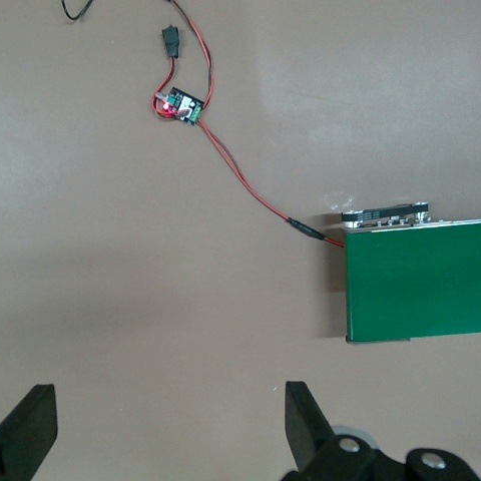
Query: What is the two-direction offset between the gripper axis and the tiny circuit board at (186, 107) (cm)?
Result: 0.5 centimetres to the left / 21.8 centimetres up.
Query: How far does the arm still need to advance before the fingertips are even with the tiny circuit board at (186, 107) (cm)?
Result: 38.9 centimetres.
